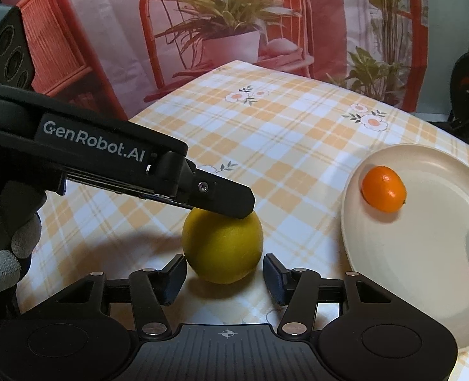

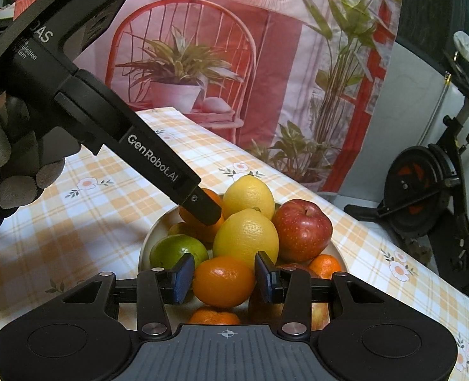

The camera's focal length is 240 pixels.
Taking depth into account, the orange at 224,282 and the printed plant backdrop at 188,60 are 0.601 m apart.
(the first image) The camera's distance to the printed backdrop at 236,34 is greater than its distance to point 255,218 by 0.345 m.
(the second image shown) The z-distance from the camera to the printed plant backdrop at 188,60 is 0.560 m.
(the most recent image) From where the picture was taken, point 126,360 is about 0.040 m away.
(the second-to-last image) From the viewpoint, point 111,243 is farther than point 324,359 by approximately 0.172 m.
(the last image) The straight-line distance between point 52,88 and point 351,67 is 0.828 m.
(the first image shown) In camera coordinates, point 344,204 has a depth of 0.166 m.
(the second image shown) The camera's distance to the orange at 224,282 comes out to 0.128 m.
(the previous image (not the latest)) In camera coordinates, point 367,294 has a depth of 0.071 m.
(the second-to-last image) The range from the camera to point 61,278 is 0.194 m.
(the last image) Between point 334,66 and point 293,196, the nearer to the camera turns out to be point 293,196.
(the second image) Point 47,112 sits 0.084 m from the camera.
